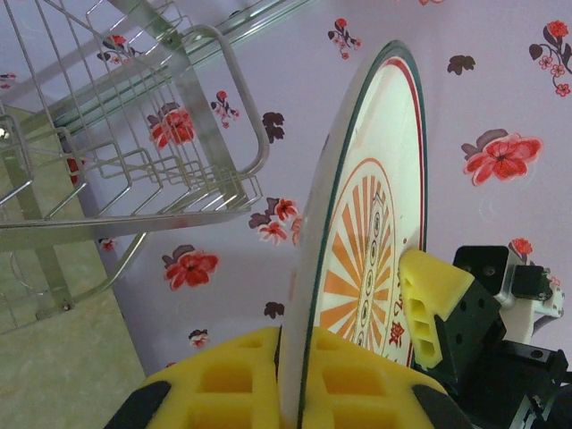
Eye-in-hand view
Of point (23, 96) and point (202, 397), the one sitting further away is point (23, 96).
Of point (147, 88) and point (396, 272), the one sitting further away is point (147, 88).
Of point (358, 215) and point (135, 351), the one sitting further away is point (135, 351).
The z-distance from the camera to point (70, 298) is 48.4 centimetres.
